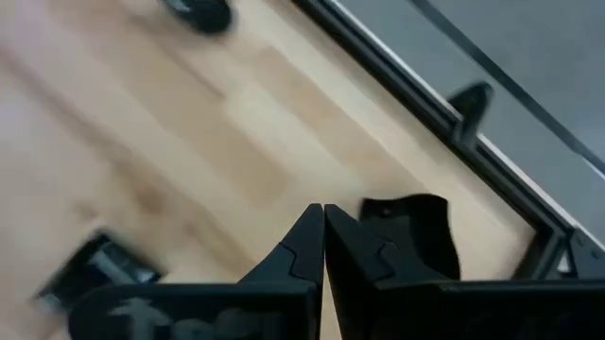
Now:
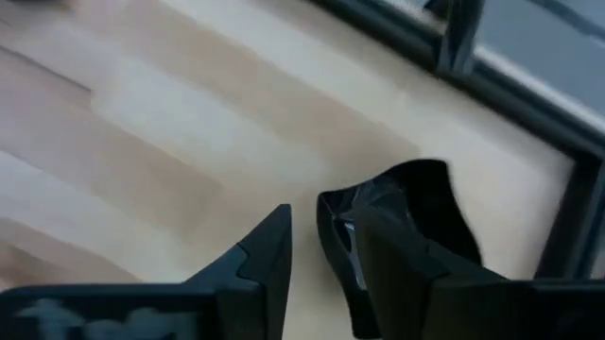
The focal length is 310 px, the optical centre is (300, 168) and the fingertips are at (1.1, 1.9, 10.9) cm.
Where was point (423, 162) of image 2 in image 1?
[431, 197]
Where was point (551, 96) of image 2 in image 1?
[527, 180]
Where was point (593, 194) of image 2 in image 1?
[544, 255]
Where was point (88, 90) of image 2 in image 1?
[222, 97]
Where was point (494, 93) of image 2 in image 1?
[488, 168]
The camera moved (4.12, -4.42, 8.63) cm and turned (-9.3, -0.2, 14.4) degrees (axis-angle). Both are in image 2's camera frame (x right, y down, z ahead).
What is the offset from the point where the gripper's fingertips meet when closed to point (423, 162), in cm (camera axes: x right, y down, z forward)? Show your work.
In image 1: (431, 197)
Lens distortion: small
With the camera's turn undone = (431, 197) rotated by (9.3, 0.2, -14.4) degrees = (430, 113)
Shift in y = 113 - 162 = -49 px
Pixels from centre = 113 - 168 = -55 px
Depth = (focal length * move down - pixels from centre * move ahead) / shift = (310 * (-4.42) - (-55) * 8.63) / (-49) = (-1370.2 - (-474.65)) / (-49) = -895.55 / (-49) = 18.3 cm
Right of the camera = (x - centre x) * depth / focal length = (423 - 300) * 18.3 / 310 = 7.3 cm
Down from the camera = (y - centre y) * depth / focal length = (162 - 168) * 18.3 / 310 = -0.4 cm
From the fingertips = (right, down, depth) - fingertips = (7.3, -0.4, 18.3) - (1.1, 1.9, 10.9) = (6.2, -2.3, 7.4) cm
Between the fingers? no
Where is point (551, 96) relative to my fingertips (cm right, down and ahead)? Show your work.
In image 1: (527, 180)
Lens distortion: small
With the camera's turn undone = (527, 180) rotated by (9.3, 0.2, -14.4) degrees = (523, 71)
Shift in x = 523 - 551 = -28 px
Pixels from centre = 523 - 300 = 223 px
Depth = (focal length * move right - pixels from centre * move ahead) / shift = (310 * 4.12 - 223 * 8.63) / (-28) = (1277.2 - 1924.49) / (-28) = -647.29 / (-28) = 23.1 cm
Right of the camera ~ 19.1 cm
Down from the camera ~ -5.3 cm
From the fingertips = (right, down, depth) - fingertips = (19.1, -5.3, 23.1) - (1.1, 1.9, 10.9) = (18.0, -7.2, 12.2) cm
Between the fingers? no
